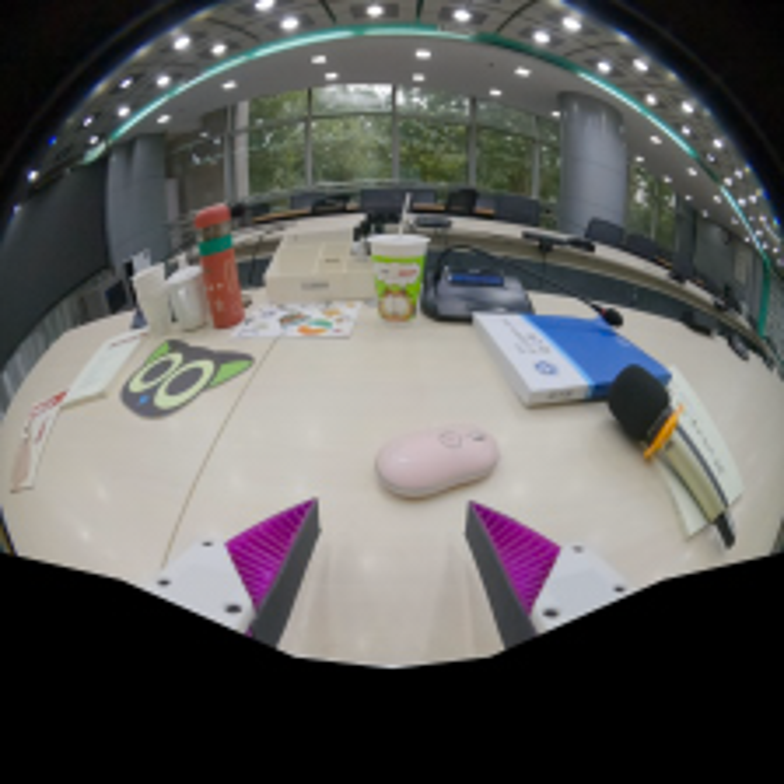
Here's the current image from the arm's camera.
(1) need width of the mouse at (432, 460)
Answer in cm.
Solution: About 4.8 cm
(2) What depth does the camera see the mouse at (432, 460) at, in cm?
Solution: About 22.8 cm
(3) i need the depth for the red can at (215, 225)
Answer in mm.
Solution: About 376 mm
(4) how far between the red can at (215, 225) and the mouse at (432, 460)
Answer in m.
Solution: About 0.472 m
